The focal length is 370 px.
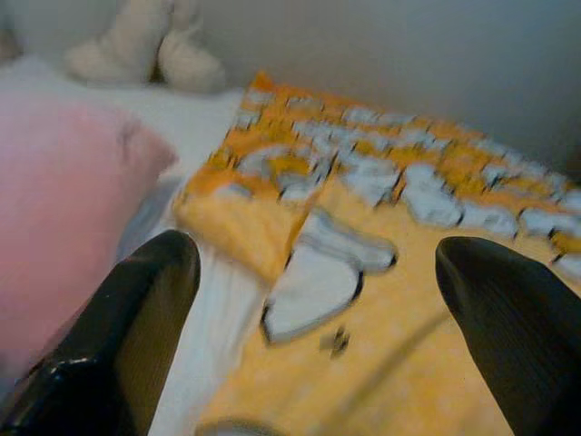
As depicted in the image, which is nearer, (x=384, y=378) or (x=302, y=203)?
(x=384, y=378)

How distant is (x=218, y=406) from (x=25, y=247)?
0.178 metres

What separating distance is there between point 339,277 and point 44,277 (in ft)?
0.779

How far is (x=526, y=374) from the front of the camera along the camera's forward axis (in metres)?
0.069

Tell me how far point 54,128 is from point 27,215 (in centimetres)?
13.9

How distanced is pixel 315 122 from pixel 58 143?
0.725 m

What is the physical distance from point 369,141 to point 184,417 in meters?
0.776

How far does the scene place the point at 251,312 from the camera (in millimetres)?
354

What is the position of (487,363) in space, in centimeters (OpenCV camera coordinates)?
(4.4, 3.3, 8.2)

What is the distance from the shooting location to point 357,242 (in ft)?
1.275

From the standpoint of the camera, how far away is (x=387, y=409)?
26.9cm

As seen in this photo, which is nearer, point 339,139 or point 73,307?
point 73,307

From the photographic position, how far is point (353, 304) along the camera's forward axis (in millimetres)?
323

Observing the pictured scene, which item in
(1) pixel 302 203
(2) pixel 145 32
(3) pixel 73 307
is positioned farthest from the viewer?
(2) pixel 145 32

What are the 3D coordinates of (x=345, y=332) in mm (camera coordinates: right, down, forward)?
(46, 94, 299)

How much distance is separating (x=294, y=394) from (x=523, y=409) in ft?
0.710

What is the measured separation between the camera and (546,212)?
2.173 feet

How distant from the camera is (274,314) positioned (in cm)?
32.2

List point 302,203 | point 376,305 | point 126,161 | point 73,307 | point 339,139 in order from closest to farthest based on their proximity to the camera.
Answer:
point 73,307 → point 376,305 → point 126,161 → point 302,203 → point 339,139

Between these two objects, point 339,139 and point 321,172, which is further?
point 339,139

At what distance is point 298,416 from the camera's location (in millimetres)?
254

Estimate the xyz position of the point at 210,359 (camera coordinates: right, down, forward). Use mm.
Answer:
(-66, 121, 314)

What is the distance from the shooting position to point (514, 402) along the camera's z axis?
0.239ft
